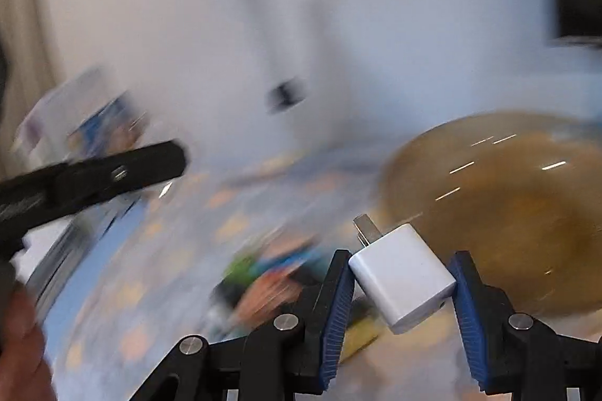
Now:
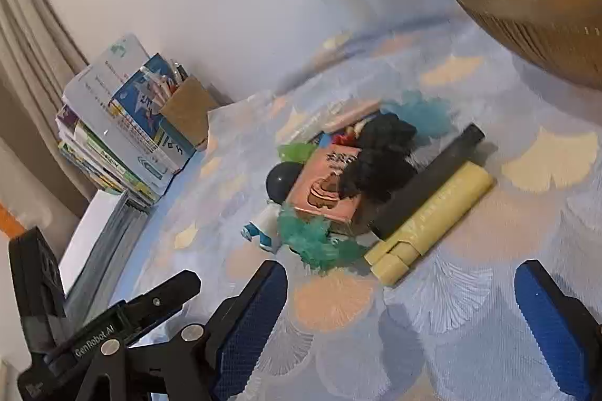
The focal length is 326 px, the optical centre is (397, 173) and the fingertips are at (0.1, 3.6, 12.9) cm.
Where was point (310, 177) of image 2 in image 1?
[255, 299]
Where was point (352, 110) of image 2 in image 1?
[287, 244]
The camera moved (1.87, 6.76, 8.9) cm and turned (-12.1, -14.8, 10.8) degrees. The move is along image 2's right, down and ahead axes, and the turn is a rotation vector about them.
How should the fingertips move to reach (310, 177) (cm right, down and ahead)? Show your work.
Same point in image 1: (255, 299)
Lens distortion: too large to triangulate
Depth by eye ≈ 20.7 cm
Right of the camera ≈ -5.7 cm
Down from the camera ≈ 0.3 cm
Offset = (right, down, depth) - fingertips = (-5.7, 0.3, 20.7) - (0.1, 3.6, 12.9) = (-5.8, -3.3, 7.8) cm
Between the fingers? no
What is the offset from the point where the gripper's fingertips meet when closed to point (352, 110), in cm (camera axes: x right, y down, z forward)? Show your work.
Same point in image 1: (287, 244)
Lens distortion: too large to triangulate
Depth by eye ≈ 26.4 cm
Right of the camera ≈ -3.8 cm
Down from the camera ≈ -5.2 cm
Offset = (right, down, depth) - fingertips = (-3.8, -5.2, 26.4) - (0.1, 3.6, 12.9) = (-3.9, -8.8, 13.5) cm
Between the fingers? no
